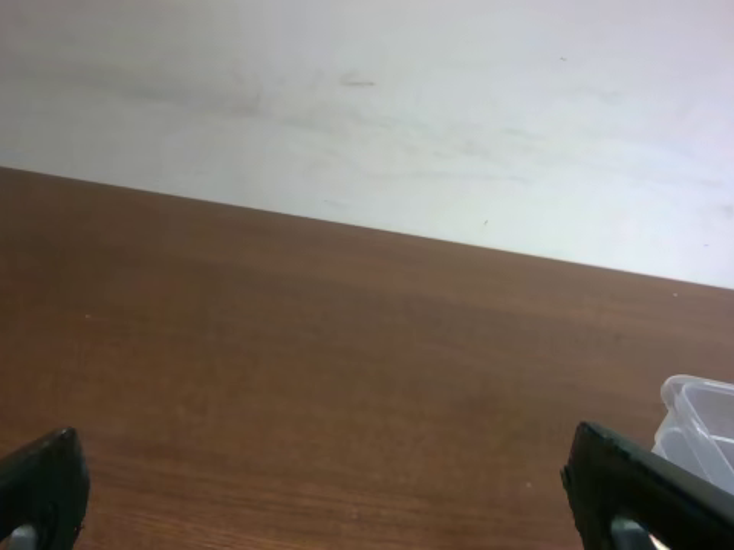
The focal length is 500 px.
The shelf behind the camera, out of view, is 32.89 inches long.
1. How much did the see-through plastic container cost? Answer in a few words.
Can't tell from the photo
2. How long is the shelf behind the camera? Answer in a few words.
32.89 inches
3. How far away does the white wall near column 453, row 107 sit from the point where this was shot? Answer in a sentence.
Looking through the camera, the white wall near column 453, row 107 is about 56.7 centimeters away.
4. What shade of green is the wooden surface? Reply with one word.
Brown
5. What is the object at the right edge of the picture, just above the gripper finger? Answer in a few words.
A clear plastic container
